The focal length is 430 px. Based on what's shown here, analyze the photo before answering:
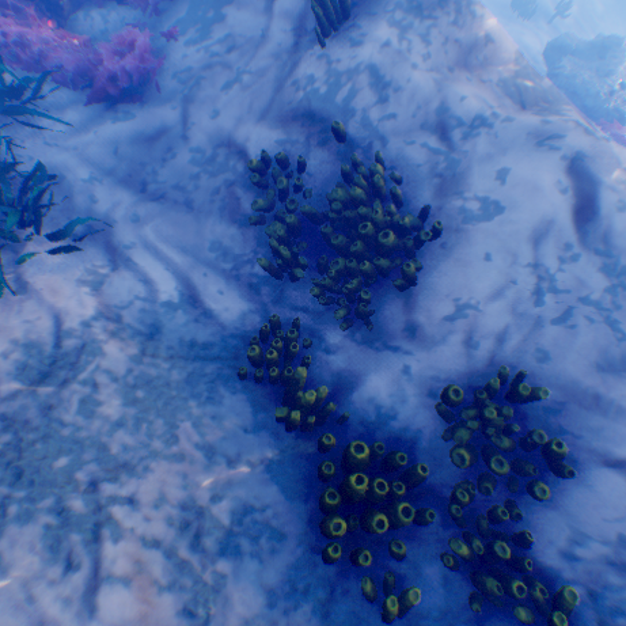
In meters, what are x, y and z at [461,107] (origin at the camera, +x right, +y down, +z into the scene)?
(1.97, -2.74, 5.78)

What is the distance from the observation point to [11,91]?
6136mm

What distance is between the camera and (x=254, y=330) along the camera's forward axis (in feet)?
18.5

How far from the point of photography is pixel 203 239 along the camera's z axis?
624 centimetres

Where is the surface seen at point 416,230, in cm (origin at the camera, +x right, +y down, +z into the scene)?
(131, -106, 552)

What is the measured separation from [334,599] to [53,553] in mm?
2438

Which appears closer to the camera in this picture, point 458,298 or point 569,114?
point 458,298

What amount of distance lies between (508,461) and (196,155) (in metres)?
5.86

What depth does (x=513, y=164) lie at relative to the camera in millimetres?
5470

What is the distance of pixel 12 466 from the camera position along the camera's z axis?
3.97 metres

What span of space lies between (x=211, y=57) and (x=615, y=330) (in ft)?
22.7

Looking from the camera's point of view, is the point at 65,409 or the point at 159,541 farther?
the point at 65,409

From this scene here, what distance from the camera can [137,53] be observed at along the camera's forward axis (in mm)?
7012

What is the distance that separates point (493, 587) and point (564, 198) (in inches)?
166

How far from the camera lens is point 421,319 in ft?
17.5

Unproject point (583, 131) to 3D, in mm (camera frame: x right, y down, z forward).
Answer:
(3416, -2308, 5499)

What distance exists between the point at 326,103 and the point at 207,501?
5251 millimetres

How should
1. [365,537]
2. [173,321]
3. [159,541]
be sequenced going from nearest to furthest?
[159,541] → [365,537] → [173,321]

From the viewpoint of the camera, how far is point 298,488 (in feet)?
14.9

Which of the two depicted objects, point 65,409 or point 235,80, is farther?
point 235,80

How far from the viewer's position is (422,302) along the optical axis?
541 cm

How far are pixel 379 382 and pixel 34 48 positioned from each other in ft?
24.8

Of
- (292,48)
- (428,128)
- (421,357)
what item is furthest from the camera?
(292,48)
